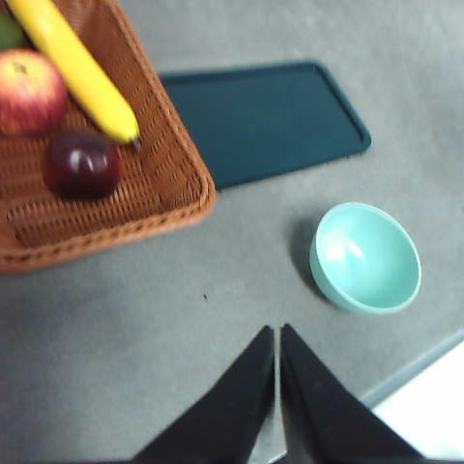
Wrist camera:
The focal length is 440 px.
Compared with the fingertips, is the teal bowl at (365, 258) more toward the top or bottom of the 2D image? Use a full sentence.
The teal bowl at (365, 258) is nearer the top of the 2D image than the fingertips.
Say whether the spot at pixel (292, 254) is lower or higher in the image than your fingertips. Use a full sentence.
The spot at pixel (292, 254) is higher in the image.
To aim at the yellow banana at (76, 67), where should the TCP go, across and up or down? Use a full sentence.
To face the yellow banana at (76, 67) head-on, the hand should translate 7.6 inches left and 2.8 inches up.
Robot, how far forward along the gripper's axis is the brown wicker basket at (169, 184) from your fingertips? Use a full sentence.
The fingertips would draw even with the brown wicker basket at (169, 184) after a forward move of 12.2 inches.
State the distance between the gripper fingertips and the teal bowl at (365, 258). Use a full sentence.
Measured at the fingertips, my distance to the teal bowl at (365, 258) is 15.4 inches.
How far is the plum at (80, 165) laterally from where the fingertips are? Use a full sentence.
The left/right gap between the gripper fingers and the plum at (80, 165) measures 6.3 inches left.
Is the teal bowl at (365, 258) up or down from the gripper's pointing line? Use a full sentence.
In the end effector's frame, pointing straight at the teal bowl at (365, 258) requires the gripper to move down.
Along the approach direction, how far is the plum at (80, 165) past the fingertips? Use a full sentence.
Ignoring sideways offset, the plum at (80, 165) is ahead of the fingertips along the tool axis by 9.7 inches.
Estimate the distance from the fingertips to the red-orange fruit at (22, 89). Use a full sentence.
The gap between the jaw tips and the red-orange fruit at (22, 89) is about 13.8 inches.
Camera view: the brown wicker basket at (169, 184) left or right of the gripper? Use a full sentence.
To bring the tool in line with the brown wicker basket at (169, 184), nudge it left.
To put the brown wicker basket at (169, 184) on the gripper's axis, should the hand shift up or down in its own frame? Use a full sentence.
In gripper coordinates, pointing straight at the brown wicker basket at (169, 184) requires the gripper to move down.
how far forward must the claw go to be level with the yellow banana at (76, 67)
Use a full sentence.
The remaining forward travel before the fingers are even with the yellow banana at (76, 67) is 13.5 inches.
